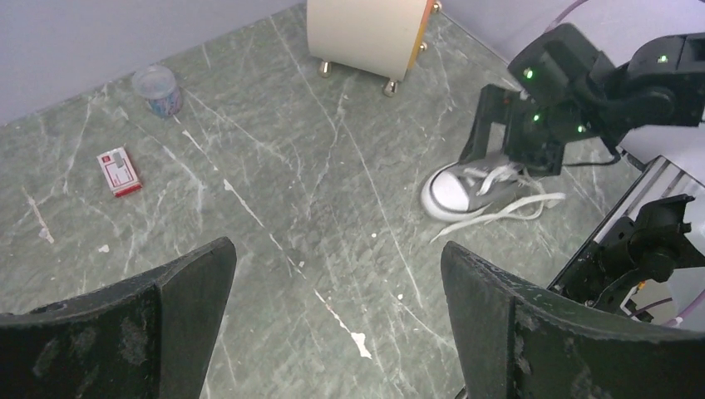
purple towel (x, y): not in view
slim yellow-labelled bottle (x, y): not visible
